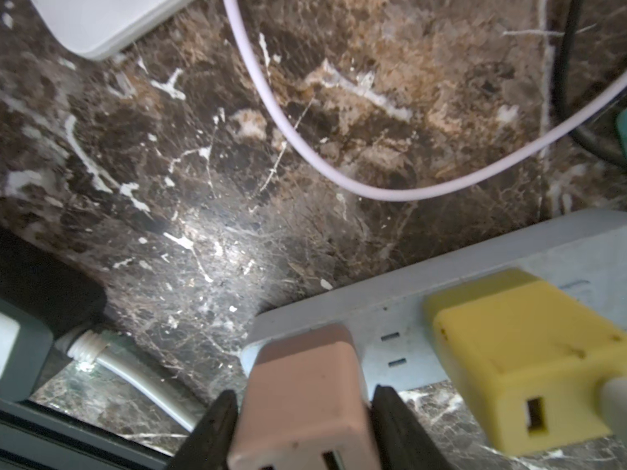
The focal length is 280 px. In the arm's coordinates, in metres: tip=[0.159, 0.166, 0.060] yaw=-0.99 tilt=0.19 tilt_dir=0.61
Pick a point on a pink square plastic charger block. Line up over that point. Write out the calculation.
Pink square plastic charger block: at (297, 371)
Where the gripper would land: (308, 403)
Offset right in the picture ~ -0.005 m
Offset up in the picture ~ 0.009 m
Picture right, in the arm's axes = (cos(yaw), sin(yaw)) = (cos(-0.99), sin(-0.99)) = (0.549, -0.836)
Picture up, in the arm's axes = (-sin(yaw), cos(yaw)) = (0.836, 0.549)
Move = offset right * picture right + offset up * picture up = -0.005 * (0.549, -0.836) + 0.009 * (0.836, 0.549) = (0.005, 0.009) m
Target = tip + move = (0.159, 0.166) + (0.005, 0.009) = (0.164, 0.175) m
Distance to move = sqrt(0.005**2 + 0.009**2) = 0.010 m
Lined up to begin with (within 0.02 m)? 0.010 < 0.02, so yes
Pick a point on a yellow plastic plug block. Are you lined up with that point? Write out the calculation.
Yellow plastic plug block: at (535, 363)
Where the gripper would land: (308, 403)
Offset right in the picture ~ 0.057 m
Offset up in the picture ~ 0.028 m
Picture right, in the arm's axes = (cos(yaw), sin(yaw)) = (cos(-0.99), sin(-0.99)) = (0.549, -0.836)
Picture up, in the arm's axes = (-sin(yaw), cos(yaw)) = (0.836, 0.549)
Move = offset right * picture right + offset up * picture up = 0.057 * (0.549, -0.836) + 0.028 * (0.836, 0.549) = (0.055, -0.032) m
Target = tip + move = (0.159, 0.166) + (0.055, -0.032) = (0.214, 0.134) m
Distance to move = sqrt(0.055**2 + (-0.032)**2) = 0.064 m
Lined up (within 0.02 m)? 0.064 >= 0.02, so no
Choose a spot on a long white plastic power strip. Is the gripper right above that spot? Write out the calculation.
Long white plastic power strip: at (397, 316)
Where the gripper would land: (308, 403)
Offset right in the picture ~ 0.036 m
Offset up in the picture ~ 0.017 m
Picture right, in the arm's axes = (cos(yaw), sin(yaw)) = (cos(-0.99), sin(-0.99)) = (0.549, -0.836)
Picture up, in the arm's axes = (-sin(yaw), cos(yaw)) = (0.836, 0.549)
Move = offset right * picture right + offset up * picture up = 0.036 * (0.549, -0.836) + 0.017 * (0.836, 0.549) = (0.034, -0.021) m
Target = tip + move = (0.159, 0.166) + (0.034, -0.021) = (0.193, 0.145) m
Distance to move = sqrt(0.034**2 + (-0.021)**2) = 0.040 m
Lined up (within 0.02 m)? 0.040 >= 0.02, so no
